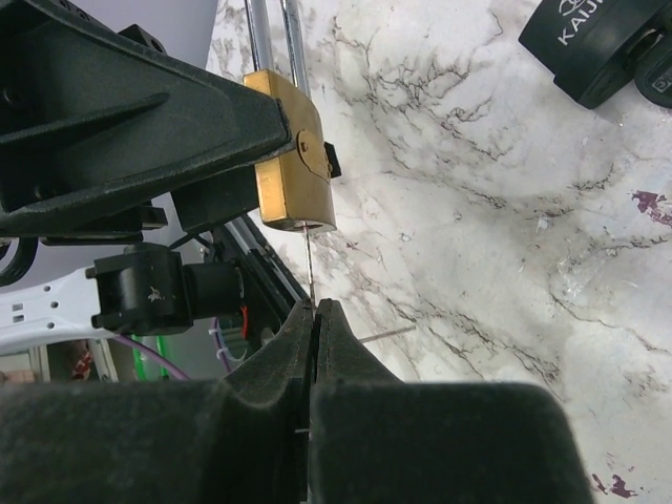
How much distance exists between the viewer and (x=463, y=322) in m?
0.256

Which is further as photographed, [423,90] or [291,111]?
[423,90]

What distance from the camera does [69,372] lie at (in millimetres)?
2454

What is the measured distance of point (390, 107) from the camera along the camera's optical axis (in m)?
0.293

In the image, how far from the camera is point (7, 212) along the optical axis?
108mm

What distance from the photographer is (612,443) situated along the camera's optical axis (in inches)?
7.70

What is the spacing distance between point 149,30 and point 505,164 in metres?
0.513

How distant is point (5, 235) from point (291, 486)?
0.348ft

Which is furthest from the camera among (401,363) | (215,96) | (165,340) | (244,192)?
(165,340)

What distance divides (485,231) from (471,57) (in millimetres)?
103

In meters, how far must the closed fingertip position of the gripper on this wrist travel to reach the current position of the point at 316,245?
0.224

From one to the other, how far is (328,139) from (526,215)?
186 millimetres

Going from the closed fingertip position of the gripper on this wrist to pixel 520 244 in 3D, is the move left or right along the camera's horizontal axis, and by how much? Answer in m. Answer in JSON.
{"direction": "right", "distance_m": 0.105}

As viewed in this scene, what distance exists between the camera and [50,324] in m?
0.359

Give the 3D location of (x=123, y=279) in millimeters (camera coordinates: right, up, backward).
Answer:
(-200, -23, -379)

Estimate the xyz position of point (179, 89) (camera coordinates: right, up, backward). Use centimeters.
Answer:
(-4.5, 4.7, -11.6)

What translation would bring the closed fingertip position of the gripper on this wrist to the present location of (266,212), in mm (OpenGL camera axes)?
(-15, 32, 30)

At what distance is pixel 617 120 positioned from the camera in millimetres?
186

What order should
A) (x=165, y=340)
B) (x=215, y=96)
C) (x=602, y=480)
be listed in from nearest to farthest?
(x=215, y=96), (x=602, y=480), (x=165, y=340)

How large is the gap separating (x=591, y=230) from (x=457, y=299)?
8.8 centimetres

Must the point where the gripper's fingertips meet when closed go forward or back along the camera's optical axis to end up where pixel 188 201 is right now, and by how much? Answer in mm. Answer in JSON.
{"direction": "forward", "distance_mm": 36}

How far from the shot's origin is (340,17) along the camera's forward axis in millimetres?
327

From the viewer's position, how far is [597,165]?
193 mm

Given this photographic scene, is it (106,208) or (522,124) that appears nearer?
(106,208)

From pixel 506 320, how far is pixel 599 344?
0.048 meters

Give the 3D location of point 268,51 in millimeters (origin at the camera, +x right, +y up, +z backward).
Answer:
(-22, 63, -127)
